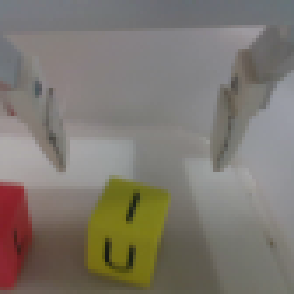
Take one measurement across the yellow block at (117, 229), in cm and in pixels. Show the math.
Physical size ≈ 3.5 cm
Opposite edges: (89, 223), (160, 239)
Size in pixels = sqrt((160 - 89)^2 + (239 - 223)^2) = 73 px
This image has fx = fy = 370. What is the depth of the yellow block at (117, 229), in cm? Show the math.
Depth = focal length * physical size / size in pixels = 370 * 3.5 / 73 = 17.7 cm
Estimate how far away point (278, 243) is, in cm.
22.6
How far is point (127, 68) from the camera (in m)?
0.280
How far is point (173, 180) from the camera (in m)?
0.258
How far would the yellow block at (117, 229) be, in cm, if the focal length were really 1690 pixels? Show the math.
Depth = focal length * physical size / size in pixels = 1690 * 3.5 / 73 = 81.0 cm
